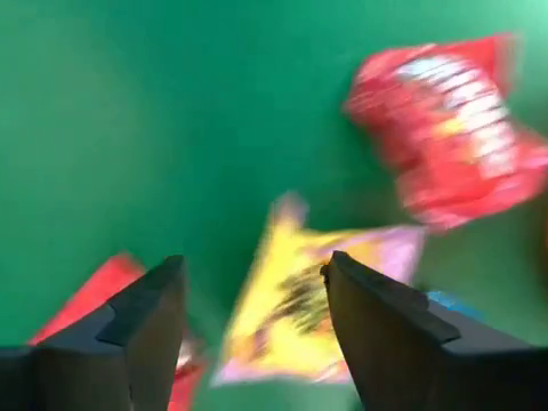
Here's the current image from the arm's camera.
If the frame were rotated by one half-turn, where would the yellow candy packet at (281, 344) sit relative to the red packet at (472, 163), right or left? Answer: Right.
To shift a digital zoom from framing the yellow candy packet at (281, 344) to framing the red packet at (472, 163), which horizontal direction must the view pan in the image, right or left? Answer: Right.
